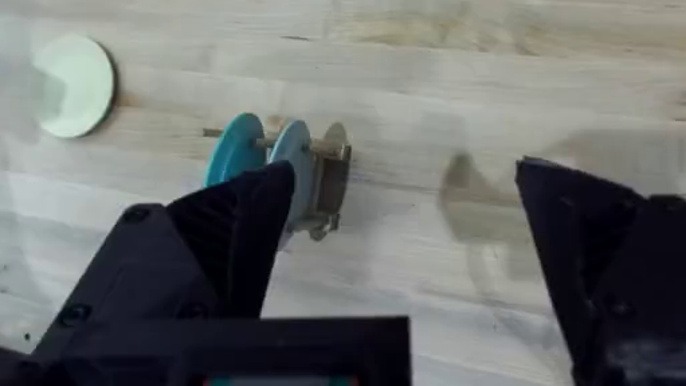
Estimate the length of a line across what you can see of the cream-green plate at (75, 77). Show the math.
Physical size ≈ 11.6 cm
Edge pixels: (72, 35), (75, 136)
Size in pixels = √((75 − 72)² + (136 − 35)²) = 101 px
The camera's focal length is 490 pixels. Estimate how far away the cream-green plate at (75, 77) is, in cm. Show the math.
Distance from the camera = focal length × physical size / size in pixels = 490 × 11.6 / 101 = 56.3 cm
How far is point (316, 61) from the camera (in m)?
0.489
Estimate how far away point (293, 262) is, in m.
0.480
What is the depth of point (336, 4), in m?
0.488
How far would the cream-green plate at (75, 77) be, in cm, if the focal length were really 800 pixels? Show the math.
Distance from the camera = focal length × physical size / size in pixels = 800 × 11.6 / 101 = 91.9 cm
